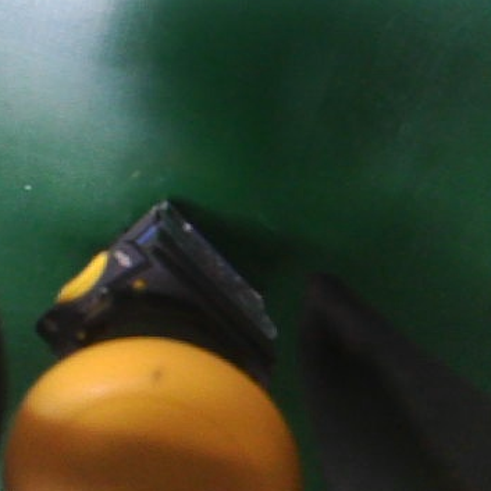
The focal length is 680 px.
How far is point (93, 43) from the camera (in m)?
0.148
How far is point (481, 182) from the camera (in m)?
0.146
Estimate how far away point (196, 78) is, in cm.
14.7
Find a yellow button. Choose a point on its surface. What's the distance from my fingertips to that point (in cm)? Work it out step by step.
Where the fingertips would meet: pixel (161, 337), depth ≈ 11.7 cm
Yellow button: pixel (79, 284), depth ≈ 12.1 cm
Forward = object depth − fingertip depth = 12.1 − 11.7 = 0.4 cm
Right of the fingertips ≈ -1.4 cm
Down from the fingertips ≈ -0.8 cm
Distance = √(forward² + right² + down²) = √(0.4² + (-1.4)² + (-0.8)²) = 1.7 cm
